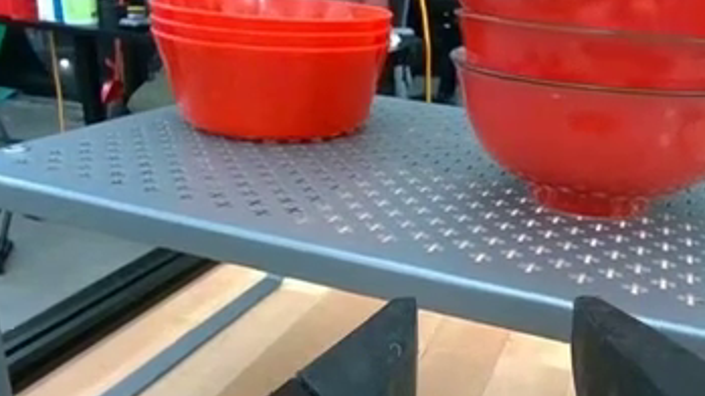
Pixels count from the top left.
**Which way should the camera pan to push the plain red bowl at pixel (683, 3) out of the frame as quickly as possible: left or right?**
left

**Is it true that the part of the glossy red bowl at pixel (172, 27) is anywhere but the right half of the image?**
yes

